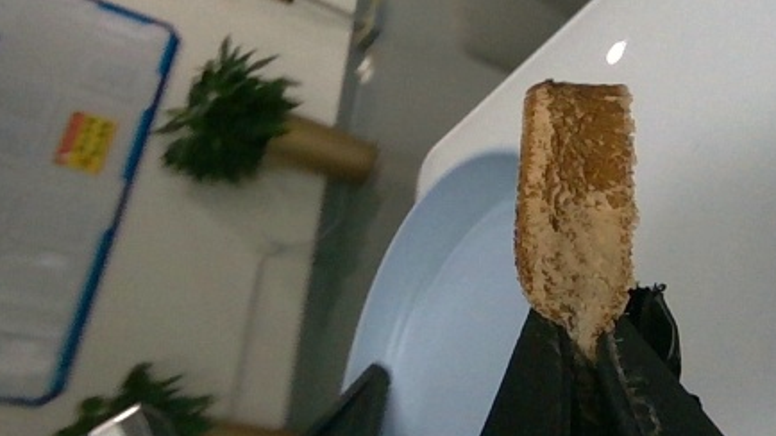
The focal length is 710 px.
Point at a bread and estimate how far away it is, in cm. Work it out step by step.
Pixel: (578, 215)
Endpoints: (517, 216), (635, 223)
Span in pixels = √((635 - 517)² + (223 - 216)²) = 118 px
True span ≈ 1.6 cm
Distance = focal length · true span / span in pixels = 710 · 1.6 / 118 = 9.6 cm
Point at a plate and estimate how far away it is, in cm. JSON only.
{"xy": [446, 308], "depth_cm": 32.4}
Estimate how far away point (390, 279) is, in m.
0.342
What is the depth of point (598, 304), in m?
0.090
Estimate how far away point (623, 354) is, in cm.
8.3
